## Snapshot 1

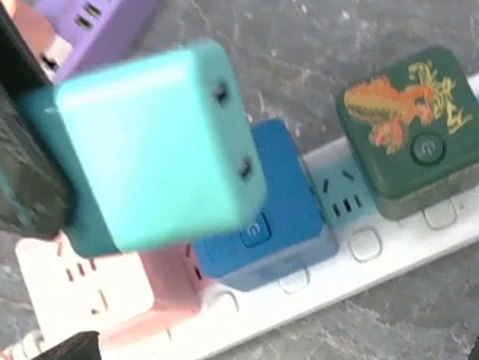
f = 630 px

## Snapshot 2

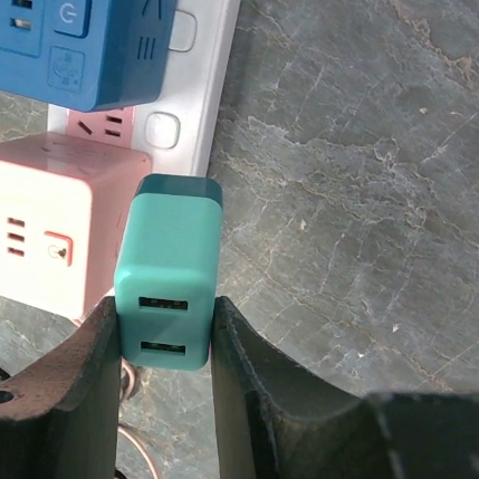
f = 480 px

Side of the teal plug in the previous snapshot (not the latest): left.
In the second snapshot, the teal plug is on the left.
